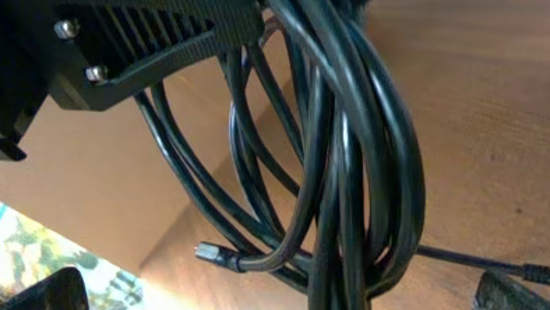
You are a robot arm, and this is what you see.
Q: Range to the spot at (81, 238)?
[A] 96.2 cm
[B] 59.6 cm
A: A
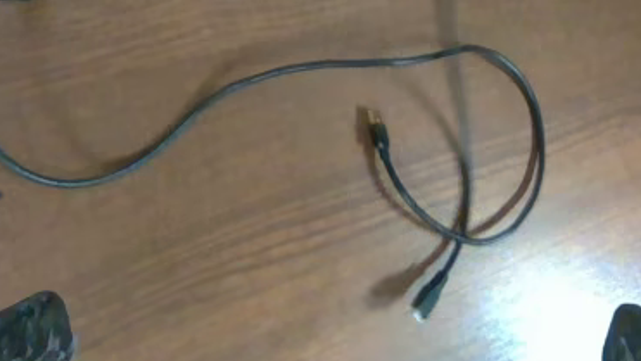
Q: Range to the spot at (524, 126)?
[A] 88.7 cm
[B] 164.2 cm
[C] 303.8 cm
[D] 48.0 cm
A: D
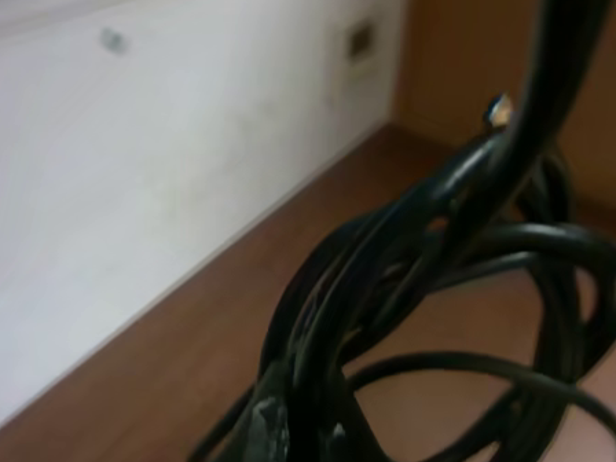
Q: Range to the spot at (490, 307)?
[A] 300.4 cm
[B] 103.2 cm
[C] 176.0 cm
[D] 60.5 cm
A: D
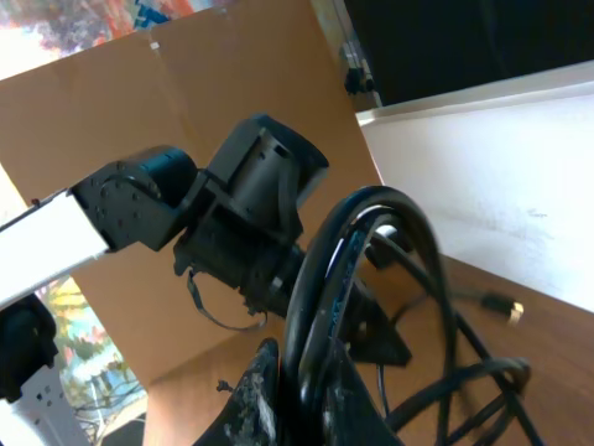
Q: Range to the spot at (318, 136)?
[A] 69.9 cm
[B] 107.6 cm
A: B
